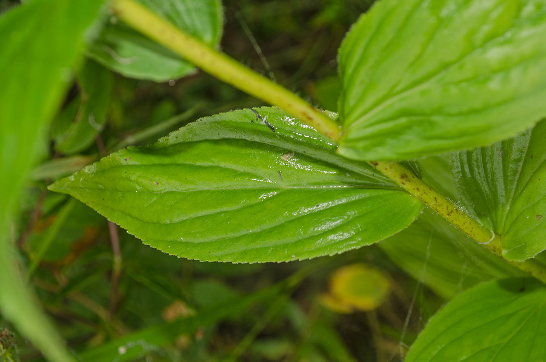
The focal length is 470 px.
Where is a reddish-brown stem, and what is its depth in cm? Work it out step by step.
Position in the image: (114, 249)
Opposite edges: (99, 134), (112, 319)
Size in pixels = sqrt((112 - 99)**2 + (319 - 134)**2) = 185 px
Actual size ~ 5.7 cm
Distance = focal length * actual size / size in pixels = 470 * 5.7 / 185 = 14.5 cm
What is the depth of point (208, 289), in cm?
17.7
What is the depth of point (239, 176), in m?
0.09
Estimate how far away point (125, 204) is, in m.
0.09
